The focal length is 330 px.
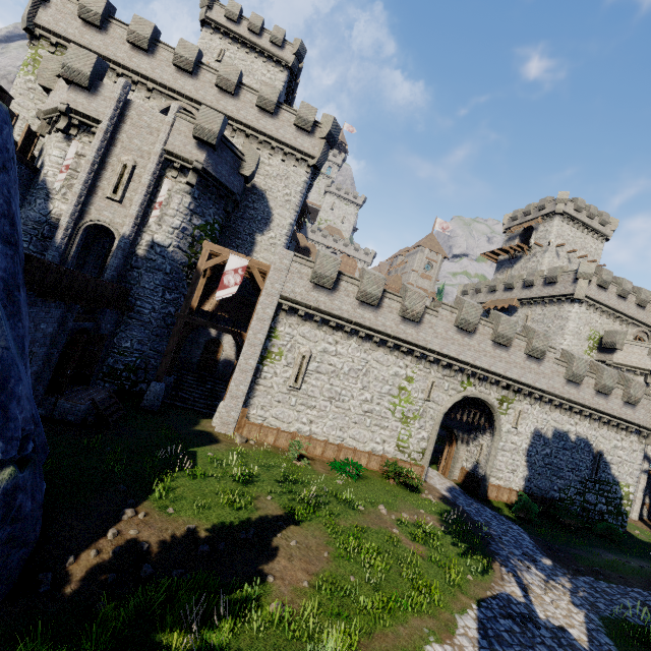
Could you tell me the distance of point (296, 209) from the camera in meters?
25.6

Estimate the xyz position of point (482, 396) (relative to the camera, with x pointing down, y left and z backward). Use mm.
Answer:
(4843, -10765, -22297)

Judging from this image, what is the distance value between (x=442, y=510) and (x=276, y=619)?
529 inches

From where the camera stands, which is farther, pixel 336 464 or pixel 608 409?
pixel 608 409

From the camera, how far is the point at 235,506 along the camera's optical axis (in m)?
10.7

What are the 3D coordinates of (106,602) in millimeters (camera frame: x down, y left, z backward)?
(5319, 4206, -6246)

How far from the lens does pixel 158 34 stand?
22922 mm

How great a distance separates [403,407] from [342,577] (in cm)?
1260

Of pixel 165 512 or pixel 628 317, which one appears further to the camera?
pixel 628 317

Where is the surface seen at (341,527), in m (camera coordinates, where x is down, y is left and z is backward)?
(7.63, -0.60, -12.30)

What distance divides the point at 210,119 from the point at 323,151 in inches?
373

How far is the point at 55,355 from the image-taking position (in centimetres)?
1286

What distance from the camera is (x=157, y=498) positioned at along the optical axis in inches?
389

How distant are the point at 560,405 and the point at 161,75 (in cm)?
3733

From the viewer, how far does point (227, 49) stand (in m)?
35.8

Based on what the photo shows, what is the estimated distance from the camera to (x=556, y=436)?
24234 millimetres

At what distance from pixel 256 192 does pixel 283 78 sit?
22271mm

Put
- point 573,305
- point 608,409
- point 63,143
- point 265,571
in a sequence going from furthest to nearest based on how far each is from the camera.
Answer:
point 573,305 → point 608,409 → point 63,143 → point 265,571

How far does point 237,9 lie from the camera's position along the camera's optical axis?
115 feet

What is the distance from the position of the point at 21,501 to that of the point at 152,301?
14.8 m

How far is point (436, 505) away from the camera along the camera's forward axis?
1772 cm

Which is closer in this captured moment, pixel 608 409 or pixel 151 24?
pixel 151 24

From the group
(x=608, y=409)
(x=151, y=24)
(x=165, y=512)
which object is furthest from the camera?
(x=608, y=409)
